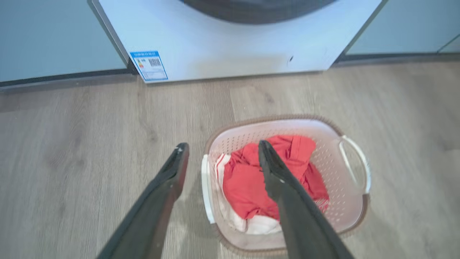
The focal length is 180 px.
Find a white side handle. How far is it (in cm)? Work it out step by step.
Position in the image: (205, 164)
Endpoints: (203, 156), (210, 223)
Size in the image = sqrt((210 - 203)^2 + (223 - 156)^2) = 67 px
Real size: about 10.9 cm
Distance from the camera = focal length * real size / size in the image = 180 * 10.9 / 67 = 29.3 cm
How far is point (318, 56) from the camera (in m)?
0.527
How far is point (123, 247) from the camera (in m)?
0.052
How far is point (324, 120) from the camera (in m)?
0.367
